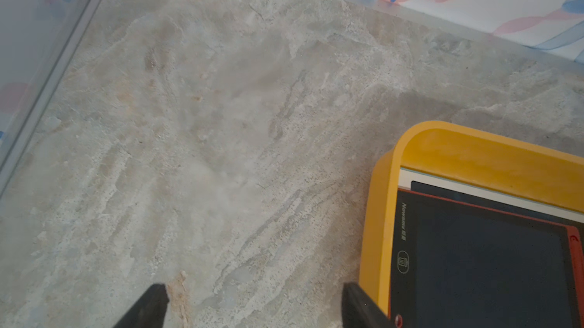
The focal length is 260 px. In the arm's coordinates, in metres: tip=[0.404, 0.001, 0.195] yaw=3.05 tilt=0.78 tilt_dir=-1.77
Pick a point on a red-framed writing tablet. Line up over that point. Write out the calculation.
Red-framed writing tablet: at (485, 272)
Spot straight below the gripper: (238, 254)
Gap right in the picture ≈ 0.268 m
Gap up in the picture ≈ -0.020 m
Picture right, in the arm's axes = (cos(yaw), sin(yaw)) = (cos(3.05), sin(3.05)) = (-0.996, 0.091)
Picture up, in the arm's axes = (-sin(yaw), cos(yaw)) = (-0.091, -0.996)
Move = gap right * picture right + gap up * picture up = 0.268 * (-0.996, 0.091) + (-0.020) * (-0.091, -0.996) = (-0.265, 0.044) m
Goal = tip + move = (0.404, 0.001) + (-0.265, 0.044) = (0.139, 0.045) m
Distance to move = sqrt((-0.265)^2 + 0.044^2) = 0.269 m
Lined up to begin with (within 0.02 m)? 0.269 >= 0.02, so no
